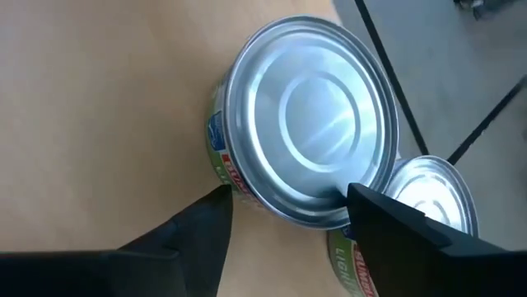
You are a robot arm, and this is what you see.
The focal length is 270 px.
- Horizontal and vertical move so the jaws point at the silver-lidded tin at pixel (x=311, y=122)?
- 0.7 cm to the right, 2.9 cm up
- Tell me how much farther the gripper must advance to line up with the silver-lidded tin at pixel (x=311, y=122).
- ~0.6 cm
